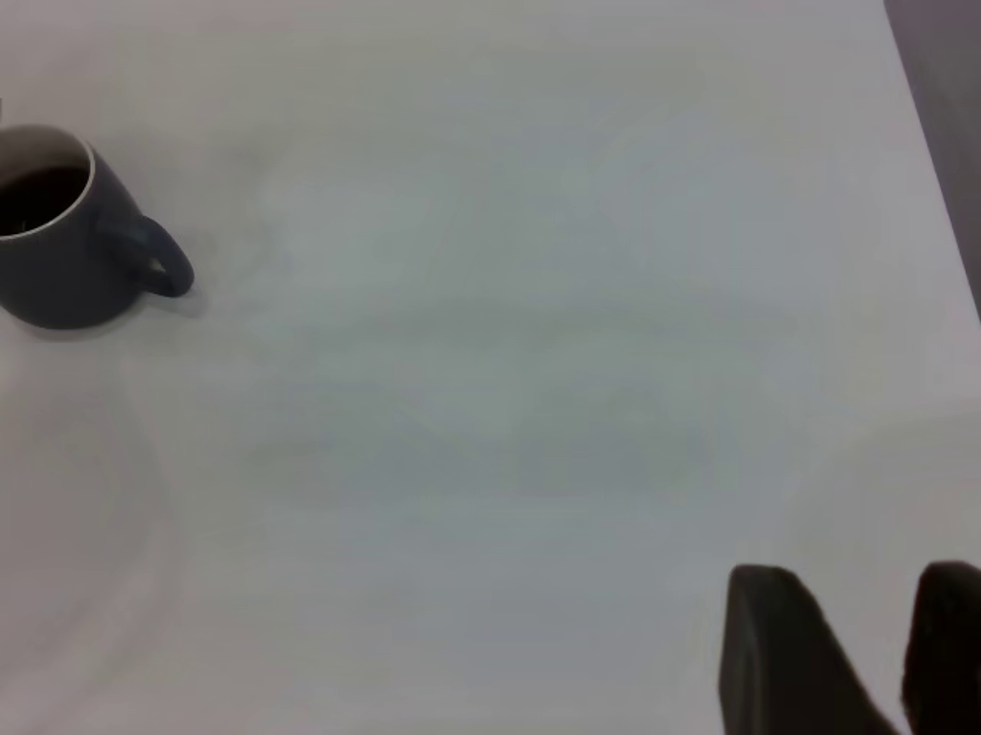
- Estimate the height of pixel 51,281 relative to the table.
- 1.5 in
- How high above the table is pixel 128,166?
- 0.0 in
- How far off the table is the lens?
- 18.6 in
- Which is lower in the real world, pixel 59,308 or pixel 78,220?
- pixel 59,308
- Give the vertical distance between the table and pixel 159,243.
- 1.7 in
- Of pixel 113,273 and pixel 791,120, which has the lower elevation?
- pixel 791,120
